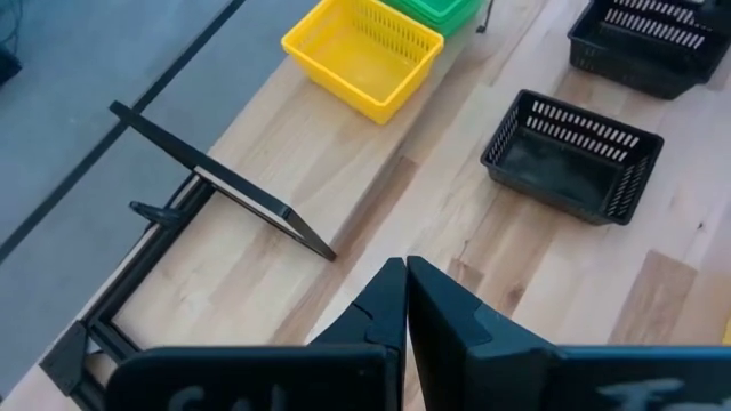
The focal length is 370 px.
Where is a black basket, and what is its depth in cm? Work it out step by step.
Pixel: (572, 158)
Endpoints: (549, 204), (589, 111)
Apparent size = sqrt((589 - 549)^2 + (204 - 111)^2) = 101 px
Physical size: about 11.4 cm
Depth = focal length * physical size / apparent size = 370 * 11.4 / 101 = 41.8 cm
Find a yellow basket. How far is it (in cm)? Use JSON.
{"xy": [363, 50], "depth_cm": 49.7}
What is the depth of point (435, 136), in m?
0.488
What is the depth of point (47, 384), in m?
0.431
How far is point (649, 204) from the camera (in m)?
0.410
